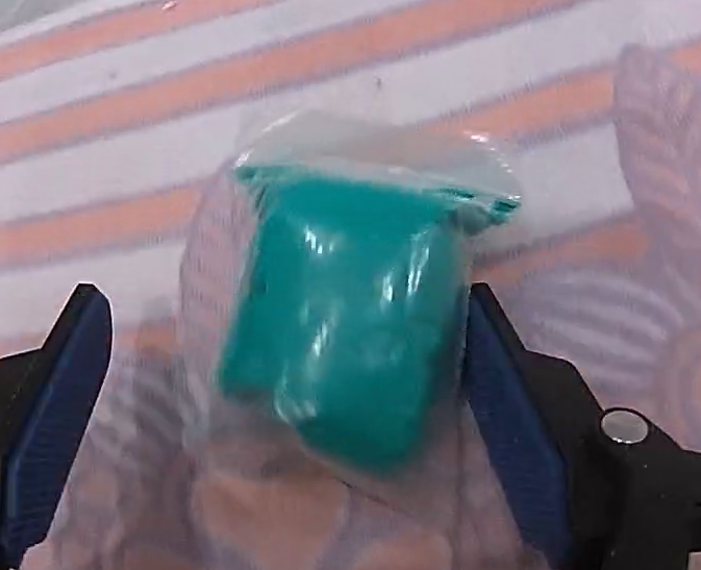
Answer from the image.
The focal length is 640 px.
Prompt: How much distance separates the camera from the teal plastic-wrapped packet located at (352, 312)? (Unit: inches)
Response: 4.1 in

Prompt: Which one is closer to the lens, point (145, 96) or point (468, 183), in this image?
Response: point (468, 183)

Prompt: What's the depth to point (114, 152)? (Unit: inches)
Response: 6.4 in

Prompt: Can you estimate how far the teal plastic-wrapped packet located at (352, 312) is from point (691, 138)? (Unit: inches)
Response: 3.3 in

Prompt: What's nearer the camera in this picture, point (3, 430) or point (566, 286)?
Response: point (3, 430)

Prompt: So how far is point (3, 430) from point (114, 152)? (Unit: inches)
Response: 4.2 in

